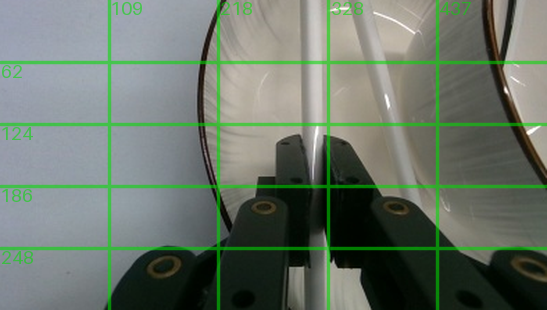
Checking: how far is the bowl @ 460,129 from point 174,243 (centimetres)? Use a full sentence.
The distance of the bowl @ 460,129 from point 174,243 is about 9.9 centimetres.

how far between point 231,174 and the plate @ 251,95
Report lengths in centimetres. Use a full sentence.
The Euclidean distance from point 231,174 to the plate @ 251,95 measures 3.5 centimetres.

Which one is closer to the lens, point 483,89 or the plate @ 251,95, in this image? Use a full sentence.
Of point 483,89 and the plate @ 251,95, nearest the camera position is point 483,89.

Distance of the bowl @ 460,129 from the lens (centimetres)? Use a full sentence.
Relative to the camera, the bowl @ 460,129 sits at a depth of 8.3 centimetres.

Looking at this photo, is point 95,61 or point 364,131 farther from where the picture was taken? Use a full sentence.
Checking point 95,61 against point 364,131, the farther from the camera turns out to be point 364,131.

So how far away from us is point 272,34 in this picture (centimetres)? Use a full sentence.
Point 272,34 has a depth from the camera of 12.8 centimetres.

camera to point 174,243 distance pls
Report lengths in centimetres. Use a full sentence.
The distance from the camera to point 174,243 is 10.8 centimetres.

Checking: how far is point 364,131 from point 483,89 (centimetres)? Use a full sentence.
The segment joining point 364,131 and point 483,89 has a length of 6.6 centimetres.

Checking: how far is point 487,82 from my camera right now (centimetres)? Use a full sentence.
Measured from the camera, point 487,82 is 7.4 centimetres away.

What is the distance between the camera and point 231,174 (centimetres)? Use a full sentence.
From where the picture was taken, point 231,174 is about 10.3 centimetres away.

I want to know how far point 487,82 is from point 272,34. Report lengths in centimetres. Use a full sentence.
Point 487,82 and point 272,34 sit about 8.3 centimetres from each other.

